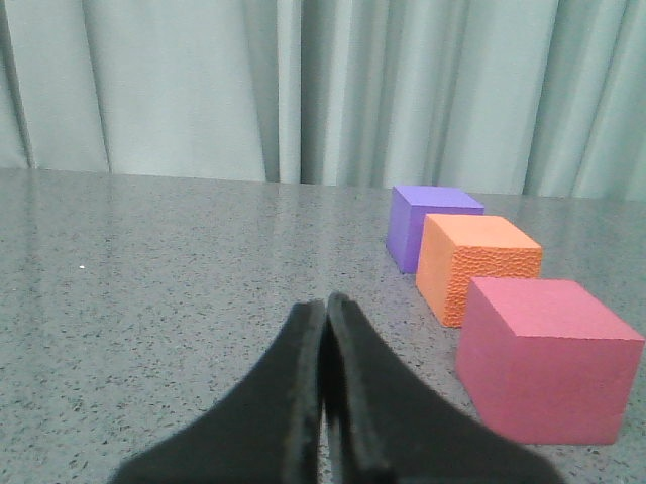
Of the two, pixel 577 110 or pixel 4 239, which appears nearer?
pixel 4 239

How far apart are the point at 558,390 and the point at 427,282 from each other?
0.142 m

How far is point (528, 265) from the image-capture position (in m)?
0.321

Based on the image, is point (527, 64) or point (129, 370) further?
point (527, 64)

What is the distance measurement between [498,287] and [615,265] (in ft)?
0.874

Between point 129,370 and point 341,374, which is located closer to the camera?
point 341,374

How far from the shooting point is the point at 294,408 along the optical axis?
0.237 feet

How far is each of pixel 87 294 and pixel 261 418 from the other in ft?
1.021

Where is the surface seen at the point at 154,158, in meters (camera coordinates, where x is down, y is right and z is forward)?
(-0.078, -0.216, 0.637)

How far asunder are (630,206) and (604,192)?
0.151ft

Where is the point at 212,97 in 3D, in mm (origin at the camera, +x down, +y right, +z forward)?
(-151, -137, 613)

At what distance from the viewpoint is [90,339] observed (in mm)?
291

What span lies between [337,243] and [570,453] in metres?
0.267

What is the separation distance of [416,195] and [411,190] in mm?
15

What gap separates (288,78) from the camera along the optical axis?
1.991ft

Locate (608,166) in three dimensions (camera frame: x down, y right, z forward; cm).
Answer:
(-7.2, 39.0, 68.5)

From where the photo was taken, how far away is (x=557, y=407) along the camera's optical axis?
0.229 metres

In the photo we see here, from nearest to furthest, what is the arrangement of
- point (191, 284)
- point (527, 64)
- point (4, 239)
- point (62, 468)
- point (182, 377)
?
point (62, 468)
point (182, 377)
point (191, 284)
point (4, 239)
point (527, 64)

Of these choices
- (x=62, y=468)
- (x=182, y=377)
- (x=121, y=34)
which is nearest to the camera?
(x=62, y=468)

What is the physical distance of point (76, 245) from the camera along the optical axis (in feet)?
1.366

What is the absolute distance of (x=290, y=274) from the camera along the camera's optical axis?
39.0cm

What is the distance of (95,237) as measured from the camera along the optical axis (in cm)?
43.5

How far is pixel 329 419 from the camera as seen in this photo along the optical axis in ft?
0.344
